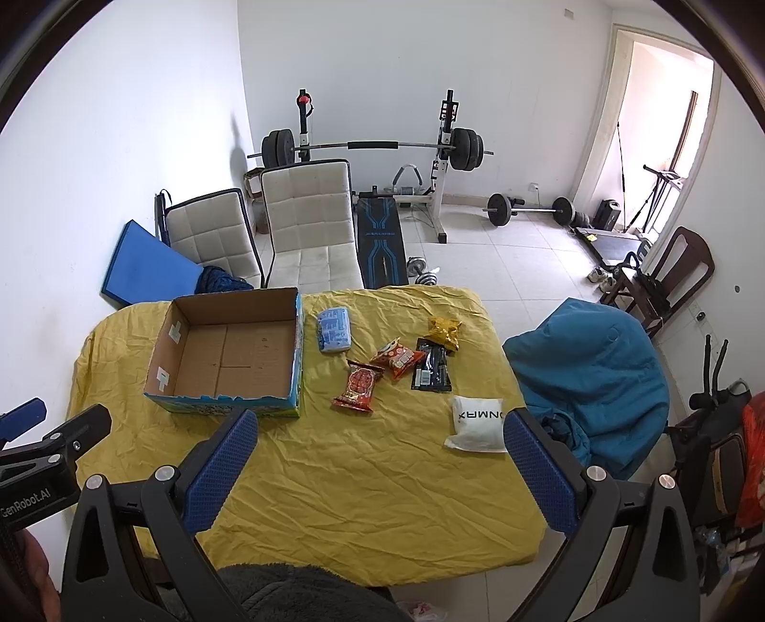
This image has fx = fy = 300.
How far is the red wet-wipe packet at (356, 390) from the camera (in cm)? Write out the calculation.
Real span ≈ 9.6 cm
Endpoints: (351, 408), (364, 363)
Span in the image = √((364 - 351)² + (408 - 363)²) = 47 px
Distance = focal length × real span / span in the image = 300 × 9.6 / 47 = 61.3 cm
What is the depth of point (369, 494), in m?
0.463
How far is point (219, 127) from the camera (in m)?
1.299
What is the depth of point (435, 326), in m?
0.637
